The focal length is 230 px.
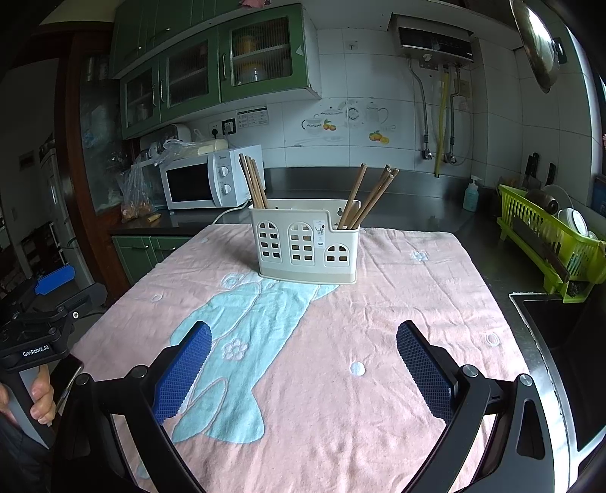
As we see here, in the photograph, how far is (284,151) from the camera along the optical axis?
1.119 metres

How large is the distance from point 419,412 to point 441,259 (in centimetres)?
37.9

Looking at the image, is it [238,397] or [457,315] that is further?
[457,315]

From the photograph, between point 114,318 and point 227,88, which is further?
point 227,88

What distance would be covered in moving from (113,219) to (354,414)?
57.14 inches

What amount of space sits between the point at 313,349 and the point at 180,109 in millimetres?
1096

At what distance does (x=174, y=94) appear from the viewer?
2.531ft

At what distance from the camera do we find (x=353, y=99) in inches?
35.75

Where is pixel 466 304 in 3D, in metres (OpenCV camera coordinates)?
(0.295, 0.083, 0.338)

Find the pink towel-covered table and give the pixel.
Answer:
(398, 322)

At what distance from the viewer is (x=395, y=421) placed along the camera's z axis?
0.197 m

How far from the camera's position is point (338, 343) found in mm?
310

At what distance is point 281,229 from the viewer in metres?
0.399

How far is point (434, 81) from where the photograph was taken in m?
0.740

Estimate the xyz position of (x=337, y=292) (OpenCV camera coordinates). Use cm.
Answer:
(6.2, 6.1, 40.7)

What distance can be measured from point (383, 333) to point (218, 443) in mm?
264

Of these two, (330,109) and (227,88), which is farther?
(330,109)

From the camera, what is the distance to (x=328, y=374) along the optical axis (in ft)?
0.875
